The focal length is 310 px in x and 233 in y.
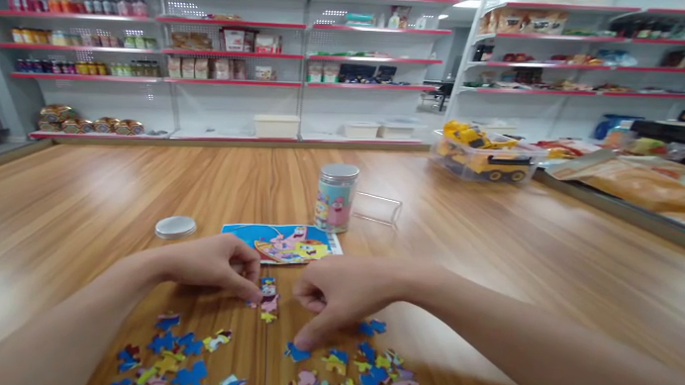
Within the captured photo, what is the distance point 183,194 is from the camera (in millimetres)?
535

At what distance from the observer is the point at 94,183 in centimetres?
53.9

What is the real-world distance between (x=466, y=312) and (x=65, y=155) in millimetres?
898

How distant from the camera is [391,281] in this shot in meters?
0.27

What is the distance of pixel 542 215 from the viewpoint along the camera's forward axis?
59.5cm

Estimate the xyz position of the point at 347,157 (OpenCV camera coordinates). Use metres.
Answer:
(0.012, -0.125, 0.825)

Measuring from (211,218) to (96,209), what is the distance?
19.6 cm

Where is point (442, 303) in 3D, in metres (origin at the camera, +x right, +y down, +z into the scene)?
(0.071, 0.106, 0.261)

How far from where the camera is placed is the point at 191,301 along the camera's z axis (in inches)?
12.48

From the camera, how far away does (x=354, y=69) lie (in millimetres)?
2606

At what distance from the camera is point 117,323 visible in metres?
0.23

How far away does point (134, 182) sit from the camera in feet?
1.84

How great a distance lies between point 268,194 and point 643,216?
640 millimetres

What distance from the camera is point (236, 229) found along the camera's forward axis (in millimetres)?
444

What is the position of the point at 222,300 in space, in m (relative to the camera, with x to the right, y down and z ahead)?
(-0.124, 0.145, 0.323)

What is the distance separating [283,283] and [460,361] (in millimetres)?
179

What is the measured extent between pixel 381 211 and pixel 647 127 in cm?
85.4
